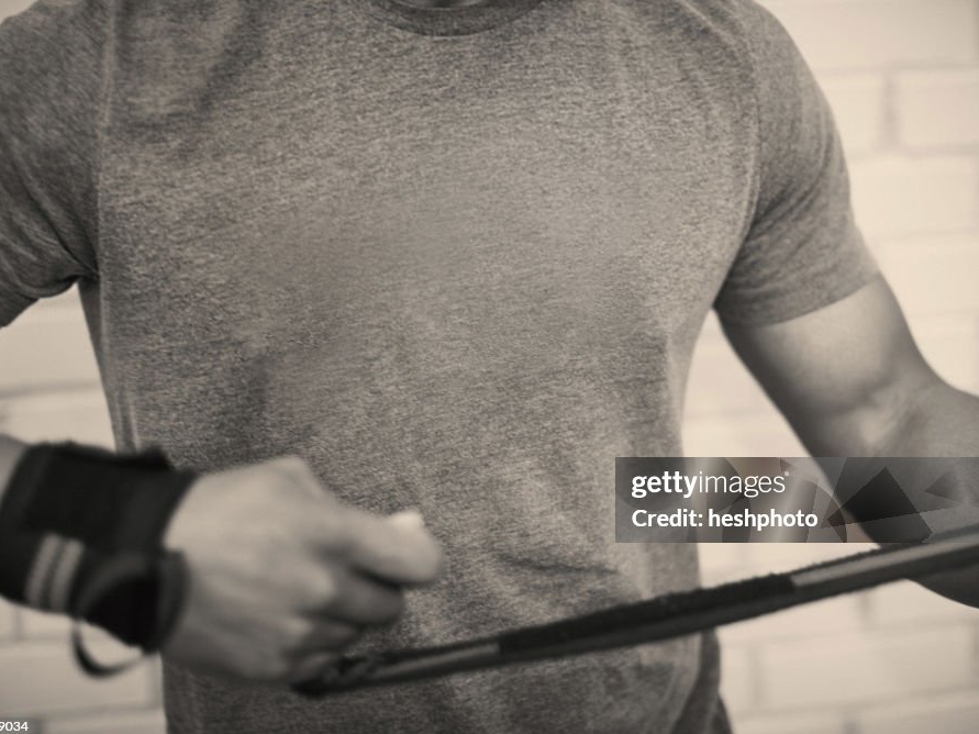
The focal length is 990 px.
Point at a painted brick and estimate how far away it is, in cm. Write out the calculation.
Pixel: (867, 667)
Opposite edges: (764, 678), (972, 652)
Span in the image = √((972 - 764)² + (678 - 652)²) = 210 px
Physical span ≈ 21.9 cm
Distance from the camera = focal length · physical span / span in the image = 990 · 21.9 / 210 = 103.2 cm
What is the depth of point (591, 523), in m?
0.651
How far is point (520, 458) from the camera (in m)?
0.626
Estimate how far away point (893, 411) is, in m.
0.758
